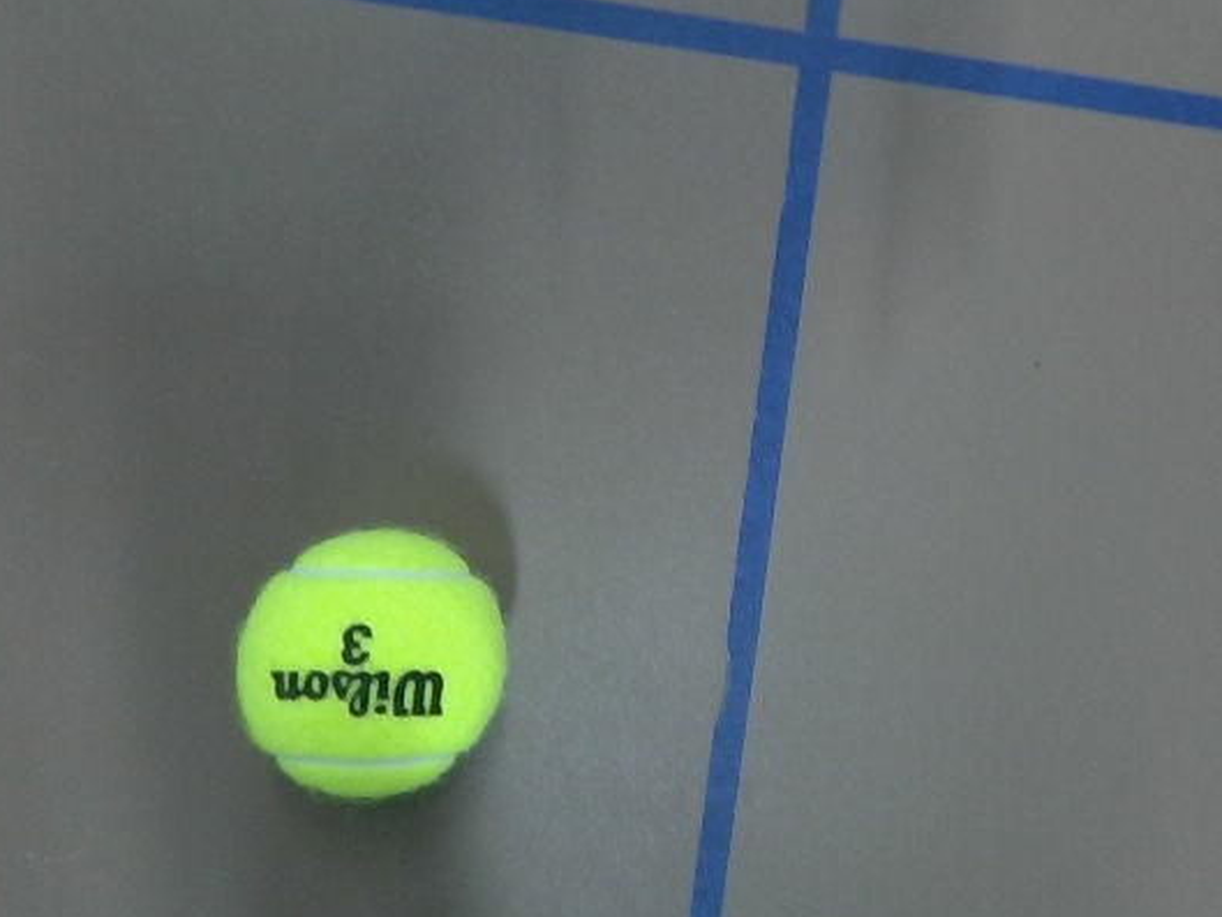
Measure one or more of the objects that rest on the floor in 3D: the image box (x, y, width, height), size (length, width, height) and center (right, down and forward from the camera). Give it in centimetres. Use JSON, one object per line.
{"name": "yellow tennis ball", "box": [236, 529, 270, 270], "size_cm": [6.4, 6.1, 6.5], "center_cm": [-6.0, 4.9, 30.3]}

